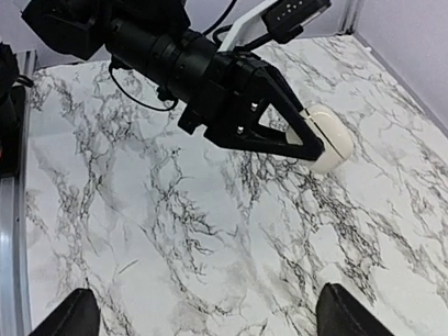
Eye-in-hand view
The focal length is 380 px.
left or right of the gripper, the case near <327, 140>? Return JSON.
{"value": "right"}
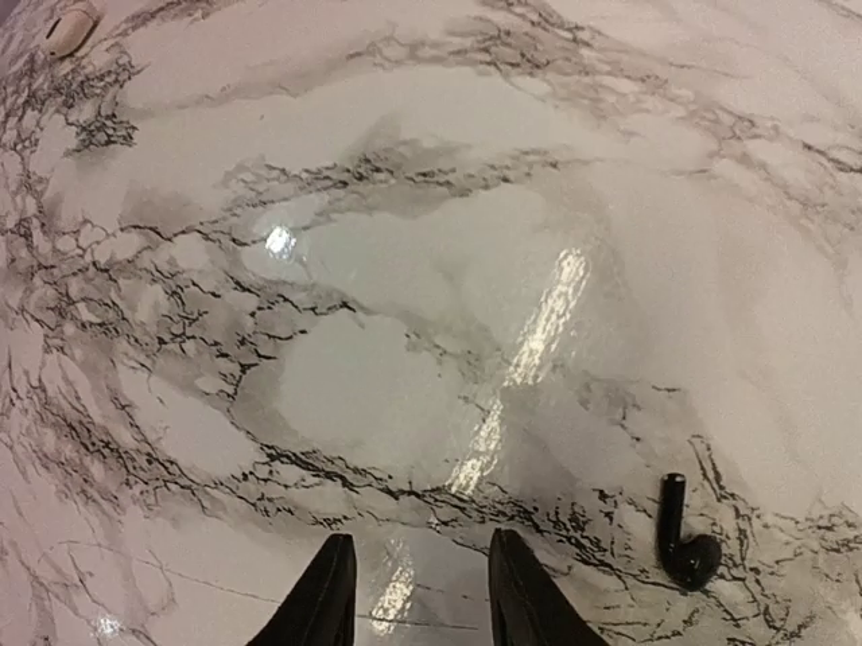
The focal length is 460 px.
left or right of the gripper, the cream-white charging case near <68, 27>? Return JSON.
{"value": "left"}
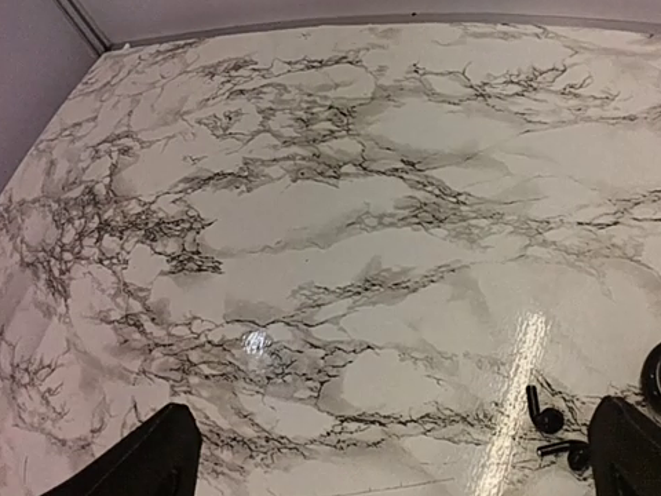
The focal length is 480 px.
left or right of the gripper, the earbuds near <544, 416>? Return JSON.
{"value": "right"}
